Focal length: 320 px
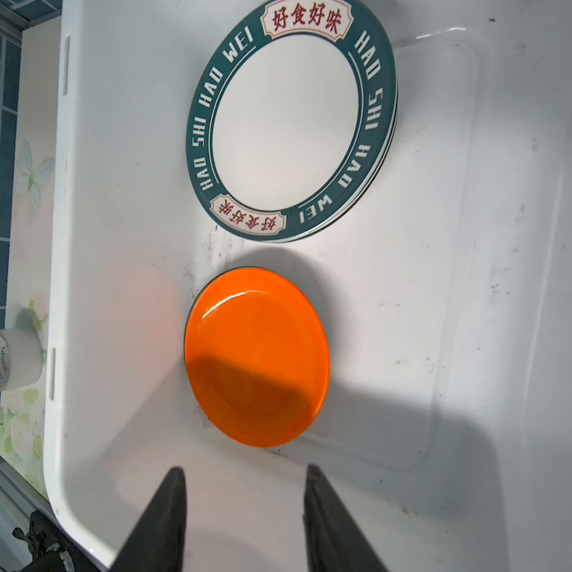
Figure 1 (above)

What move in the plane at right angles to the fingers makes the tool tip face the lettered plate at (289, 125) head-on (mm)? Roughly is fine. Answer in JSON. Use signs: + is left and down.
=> {"left_mm": -46, "down_mm": -88}
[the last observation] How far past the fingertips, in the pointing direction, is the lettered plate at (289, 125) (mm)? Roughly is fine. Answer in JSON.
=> {"result_mm": 243}
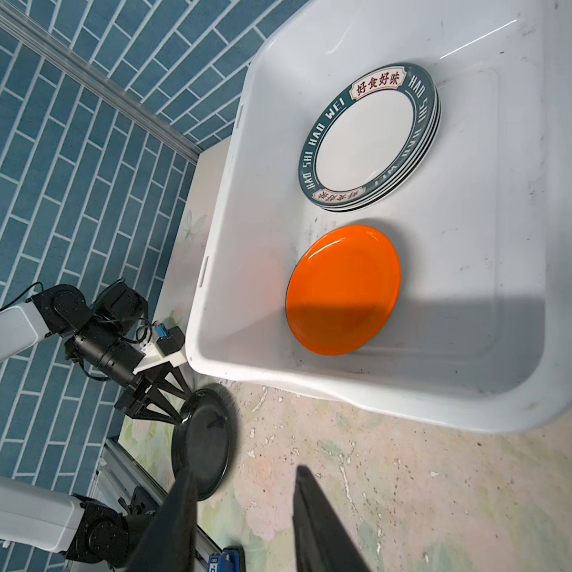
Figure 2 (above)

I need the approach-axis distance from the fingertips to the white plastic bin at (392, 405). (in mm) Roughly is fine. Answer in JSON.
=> {"result_mm": 79}
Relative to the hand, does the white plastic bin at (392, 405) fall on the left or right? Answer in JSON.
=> {"result": "right"}
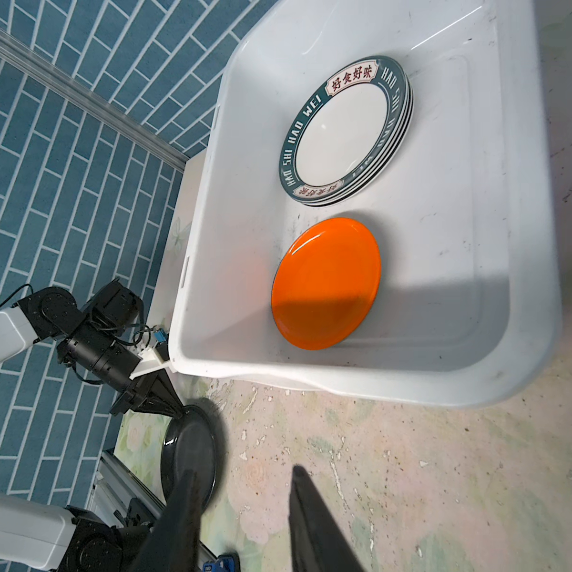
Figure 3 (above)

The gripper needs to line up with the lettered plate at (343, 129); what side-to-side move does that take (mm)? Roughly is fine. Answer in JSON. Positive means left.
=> {"left_mm": -144}
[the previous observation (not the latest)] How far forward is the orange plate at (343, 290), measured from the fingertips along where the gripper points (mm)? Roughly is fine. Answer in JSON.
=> {"result_mm": 291}
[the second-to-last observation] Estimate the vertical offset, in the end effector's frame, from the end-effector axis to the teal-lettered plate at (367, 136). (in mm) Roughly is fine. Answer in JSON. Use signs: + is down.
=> {"down_mm": -75}
